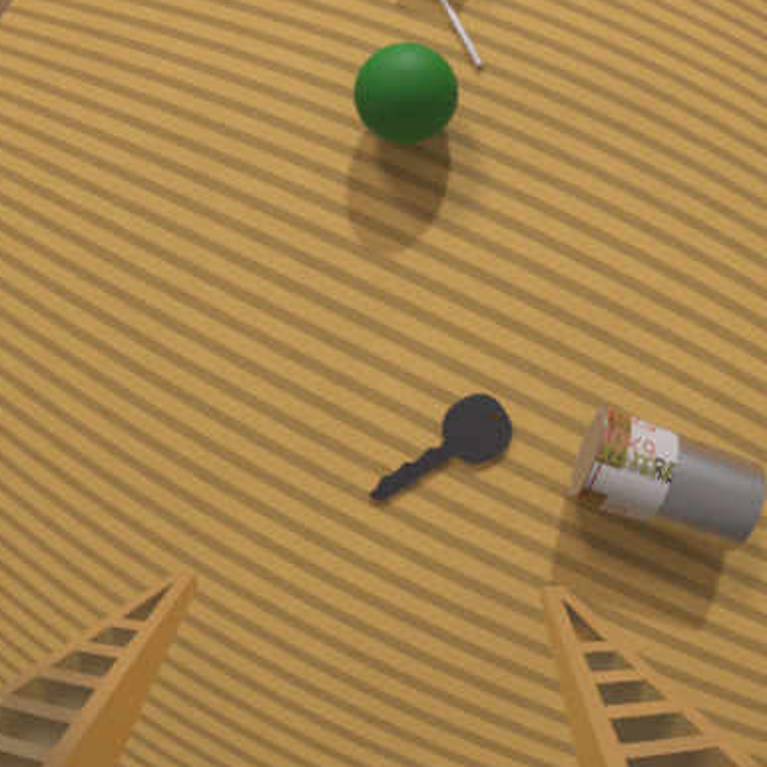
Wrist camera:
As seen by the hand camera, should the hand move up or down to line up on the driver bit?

up

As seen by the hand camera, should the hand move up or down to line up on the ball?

up

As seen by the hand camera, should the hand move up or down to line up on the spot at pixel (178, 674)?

down

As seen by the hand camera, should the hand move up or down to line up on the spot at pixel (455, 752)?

down

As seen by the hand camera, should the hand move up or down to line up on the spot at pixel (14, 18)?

up

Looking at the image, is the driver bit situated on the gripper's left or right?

right

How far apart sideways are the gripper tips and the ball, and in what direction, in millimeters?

6 to the right

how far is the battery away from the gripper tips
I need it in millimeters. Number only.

110

